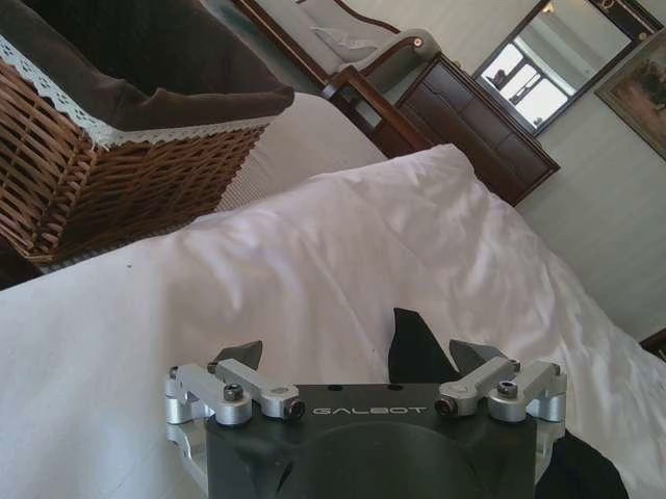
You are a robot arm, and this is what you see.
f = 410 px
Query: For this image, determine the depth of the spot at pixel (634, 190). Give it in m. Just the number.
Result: 3.017
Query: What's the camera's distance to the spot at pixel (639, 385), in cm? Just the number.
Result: 101.3
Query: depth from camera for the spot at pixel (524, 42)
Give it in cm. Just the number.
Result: 296.6
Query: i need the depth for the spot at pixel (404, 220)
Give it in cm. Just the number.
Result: 57.0
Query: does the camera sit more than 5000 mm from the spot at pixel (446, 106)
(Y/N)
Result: N.
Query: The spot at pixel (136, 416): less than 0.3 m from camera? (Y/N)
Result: Y.
